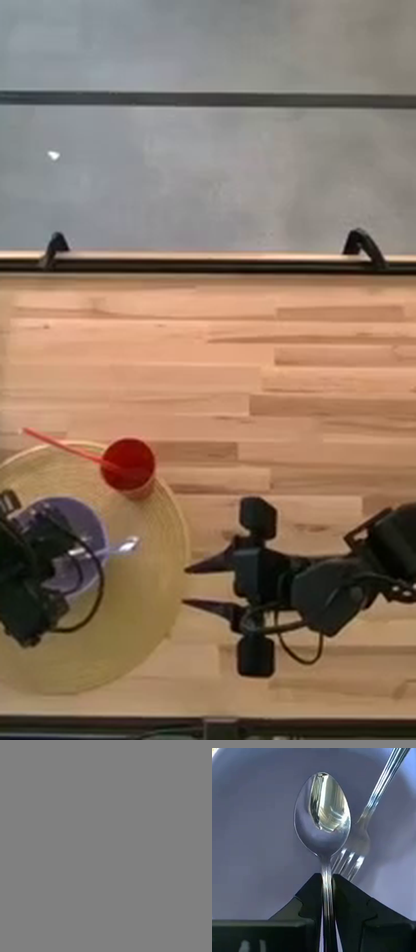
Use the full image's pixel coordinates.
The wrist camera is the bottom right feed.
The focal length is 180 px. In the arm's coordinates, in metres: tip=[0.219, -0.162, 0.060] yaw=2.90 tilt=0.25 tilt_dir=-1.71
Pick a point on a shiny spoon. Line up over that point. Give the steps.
Shiny spoon: at (322, 805)
Going straight down, the gripper lands at: (325, 865)
Gap right in the picture ≈ -0.004 m
Gap up in the picture ≈ 0.049 m
Picture right, in the arm's axes = (cos(yaw), sin(yaw)) = (cos(2.90), sin(2.90)) = (-0.971, 0.239)
Picture up, in the arm's axes = (-sin(yaw), cos(yaw)) = (-0.239, -0.971)
Move = gap right · picture right + gap up · picture up = -0.004 · (-0.971, 0.239) + 0.049 · (-0.239, -0.971) = (-0.008, -0.049) m
Target = tip + move = (0.219, -0.162) + (-0.008, -0.049) = (0.211, -0.211) m
Distance to move = √((-0.008)² + (-0.049)²) = 0.050 m
Already lined up (within 0.02 m)? 0.050 ≥ 0.02, so no
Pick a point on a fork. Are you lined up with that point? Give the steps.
Fork: at (359, 837)
Going straight down, the gripper lands at: (325, 865)
Gap right in the picture ≈ 0.028 m
Gap up in the picture ≈ 0.027 m
Picture right, in the arm's axes = (cos(yaw), sin(yaw)) = (cos(2.90), sin(2.90)) = (-0.971, 0.239)
Picture up, in the arm's axes = (-sin(yaw), cos(yaw)) = (-0.239, -0.971)
Move = gap right · picture right + gap up · picture up = 0.028 · (-0.971, 0.239) + 0.027 · (-0.239, -0.971) = (-0.034, -0.020) m
Target = tip + move = (0.219, -0.162) + (-0.034, -0.020) = (0.185, -0.182) m
Distance to move = √((-0.034)² + (-0.020)²) = 0.039 m
Lined up (within 0.02 m)? 0.039 ≥ 0.02, so no
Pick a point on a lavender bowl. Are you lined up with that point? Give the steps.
Lavender bowl: at (244, 833)
Going straight down, the gripper lands at: (325, 865)
Gap right in the picture ≈ -0.062 m
Gap up in the picture ≈ 0.030 m
Picture right, in the arm's axes = (cos(yaw), sin(yaw)) = (cos(2.90), sin(2.90)) = (-0.971, 0.239)
Picture up, in the arm's axes = (-sin(yaw), cos(yaw)) = (-0.239, -0.971)
Move = gap right · picture right + gap up · picture up = -0.062 · (-0.971, 0.239) + 0.030 · (-0.239, -0.971) = (0.053, -0.044) m
Target = tip + move = (0.219, -0.162) + (0.053, -0.044) = (0.272, -0.206) m
Distance to move = √(0.053² + (-0.044)²) = 0.069 m
Lined up (within 0.02 m)? 0.069 ≥ 0.02, so no
